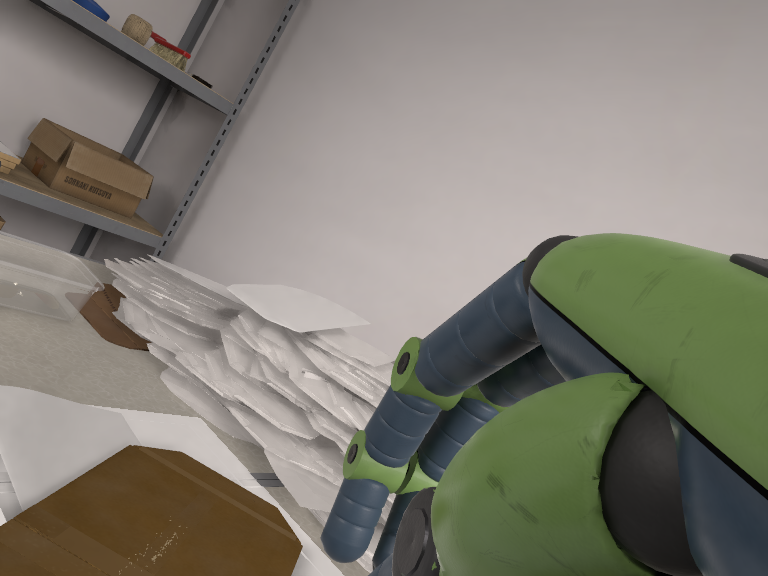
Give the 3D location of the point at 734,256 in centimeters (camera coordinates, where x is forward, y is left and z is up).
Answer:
(9.1, -4.9, 0.4)

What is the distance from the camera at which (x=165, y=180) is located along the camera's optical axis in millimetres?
2377

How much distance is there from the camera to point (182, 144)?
2.373m

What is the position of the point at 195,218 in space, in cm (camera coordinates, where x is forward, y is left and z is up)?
(223.6, 64.2, 23.7)

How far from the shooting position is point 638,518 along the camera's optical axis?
7.4 centimetres

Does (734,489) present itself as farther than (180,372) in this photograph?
No

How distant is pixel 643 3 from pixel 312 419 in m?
1.341

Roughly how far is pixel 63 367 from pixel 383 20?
5.303ft

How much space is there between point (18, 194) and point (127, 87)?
0.710 m

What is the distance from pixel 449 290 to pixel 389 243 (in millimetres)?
236

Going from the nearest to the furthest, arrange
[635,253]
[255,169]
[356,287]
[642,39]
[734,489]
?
[734,489]
[635,253]
[642,39]
[356,287]
[255,169]

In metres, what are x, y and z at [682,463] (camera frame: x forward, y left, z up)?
(0.070, -0.032, -0.019)

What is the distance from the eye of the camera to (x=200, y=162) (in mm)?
2293

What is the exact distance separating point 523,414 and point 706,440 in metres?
0.027

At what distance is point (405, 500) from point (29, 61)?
2.331m

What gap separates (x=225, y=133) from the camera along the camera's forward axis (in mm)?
2165

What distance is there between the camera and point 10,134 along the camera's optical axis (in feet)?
6.998

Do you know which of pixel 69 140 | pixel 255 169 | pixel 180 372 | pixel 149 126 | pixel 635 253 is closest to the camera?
pixel 635 253

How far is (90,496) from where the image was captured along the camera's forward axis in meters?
0.474

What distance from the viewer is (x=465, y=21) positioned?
1.810 metres

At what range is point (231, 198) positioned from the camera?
2.161 metres

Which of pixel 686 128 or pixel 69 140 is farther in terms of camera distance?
pixel 69 140
